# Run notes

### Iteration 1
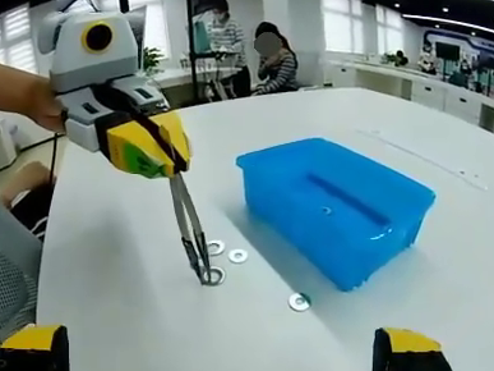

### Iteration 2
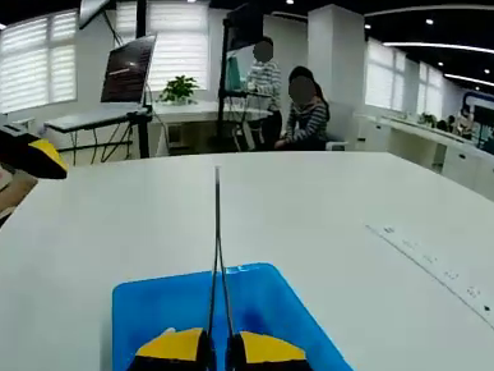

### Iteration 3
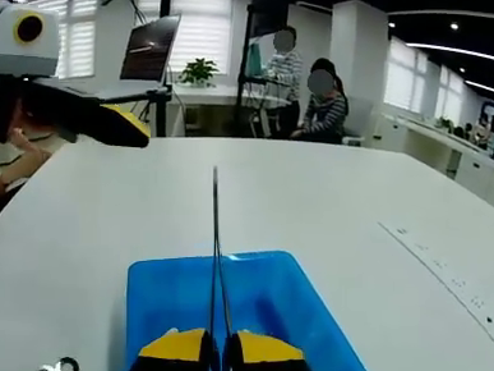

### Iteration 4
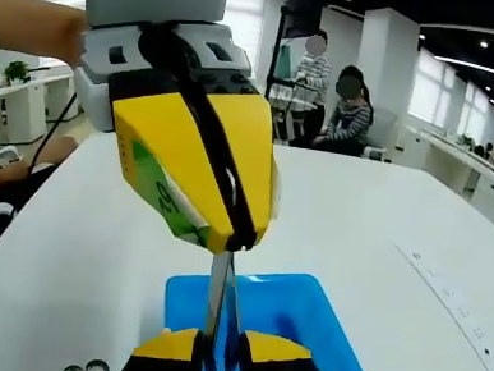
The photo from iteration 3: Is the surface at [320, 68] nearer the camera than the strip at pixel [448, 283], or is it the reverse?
The strip at pixel [448, 283]

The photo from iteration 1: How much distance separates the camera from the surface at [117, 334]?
Roughly 14.8 cm

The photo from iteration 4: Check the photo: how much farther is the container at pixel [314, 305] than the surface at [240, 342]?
Roughly 10.1 cm

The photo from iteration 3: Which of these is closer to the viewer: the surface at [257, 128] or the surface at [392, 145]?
The surface at [257, 128]

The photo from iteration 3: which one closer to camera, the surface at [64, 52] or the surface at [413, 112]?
The surface at [64, 52]

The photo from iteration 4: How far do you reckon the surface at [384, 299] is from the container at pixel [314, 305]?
Roughly 13.4 cm

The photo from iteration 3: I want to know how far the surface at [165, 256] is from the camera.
Roughly 25.5 cm

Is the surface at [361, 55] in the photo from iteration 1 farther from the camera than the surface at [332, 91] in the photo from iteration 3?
Yes

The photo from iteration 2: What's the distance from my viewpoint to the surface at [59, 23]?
Roughly 306.4 cm

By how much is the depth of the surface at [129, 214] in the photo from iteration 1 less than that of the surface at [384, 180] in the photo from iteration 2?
33.6 cm

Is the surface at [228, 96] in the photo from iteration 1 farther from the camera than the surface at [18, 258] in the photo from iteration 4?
Yes

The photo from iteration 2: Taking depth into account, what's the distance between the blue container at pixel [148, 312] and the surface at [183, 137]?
Roughly 340.6 cm

